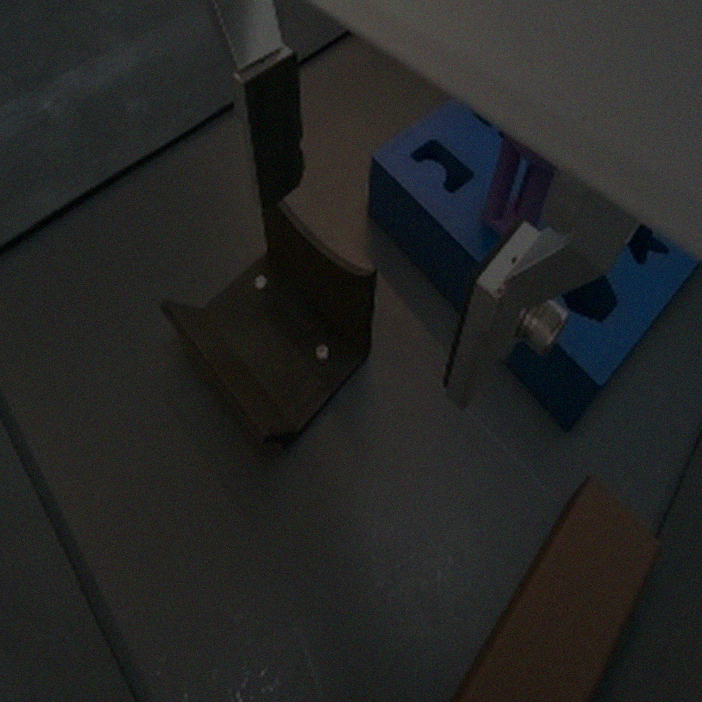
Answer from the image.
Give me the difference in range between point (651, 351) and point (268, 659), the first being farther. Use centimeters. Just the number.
10.8
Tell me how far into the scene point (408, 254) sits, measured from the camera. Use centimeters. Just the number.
39.2
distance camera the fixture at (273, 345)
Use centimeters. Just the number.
33.7
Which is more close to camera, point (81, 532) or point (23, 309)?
point (81, 532)
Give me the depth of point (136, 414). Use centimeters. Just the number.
31.5
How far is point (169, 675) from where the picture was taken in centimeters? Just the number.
24.3
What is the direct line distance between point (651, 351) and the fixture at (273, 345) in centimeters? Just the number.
30.9
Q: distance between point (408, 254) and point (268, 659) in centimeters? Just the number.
26.7
